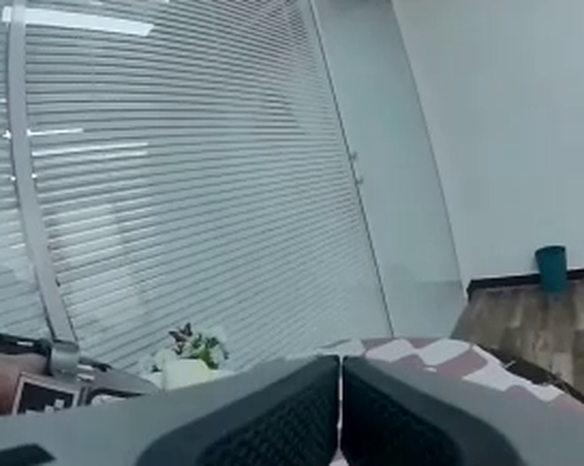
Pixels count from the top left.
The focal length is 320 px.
[request] So how far away from us is the spot at (578,131) in this picture? Measure in meters.
[reply] 1.54 m, roughly.
[request] Identify whichever of the spot at (262,300) and the spot at (439,112) lies farther from the camera.
[reply] The spot at (439,112) is deeper.
[request] Please report the distance between the lens and the spot at (529,69). Measure in meters.
[reply] Depth: 1.63 m.
[request] Which of the two, the spot at (257,5) or the spot at (531,78), is further from the camera?
[reply] My answer is the spot at (531,78).
[request] Please tell me the depth of the spot at (69,114) as seen from the camera. Measure in meters.
[reply] The camera is 0.60 m from the spot at (69,114).
